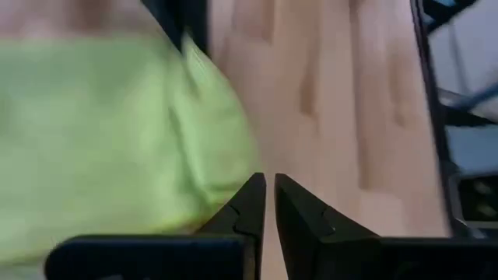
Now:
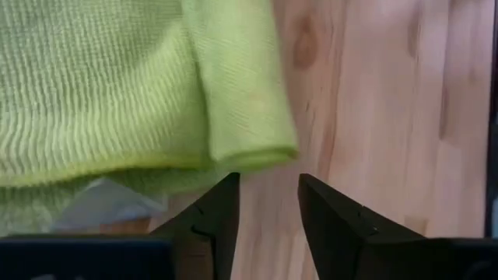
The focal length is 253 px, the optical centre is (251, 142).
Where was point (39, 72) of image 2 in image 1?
out of view
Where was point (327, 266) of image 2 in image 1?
on the gripper
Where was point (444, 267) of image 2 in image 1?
on the gripper
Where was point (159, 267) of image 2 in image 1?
on the gripper
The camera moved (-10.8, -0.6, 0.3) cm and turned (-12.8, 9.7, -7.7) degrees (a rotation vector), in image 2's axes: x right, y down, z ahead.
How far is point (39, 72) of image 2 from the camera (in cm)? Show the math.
Same point in image 1: out of view, so can't triangulate
Depth ≈ 8.9 cm
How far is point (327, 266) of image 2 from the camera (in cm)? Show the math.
Same point in image 1: it moves with the camera, so can't triangulate
Depth ≈ 7.8 cm
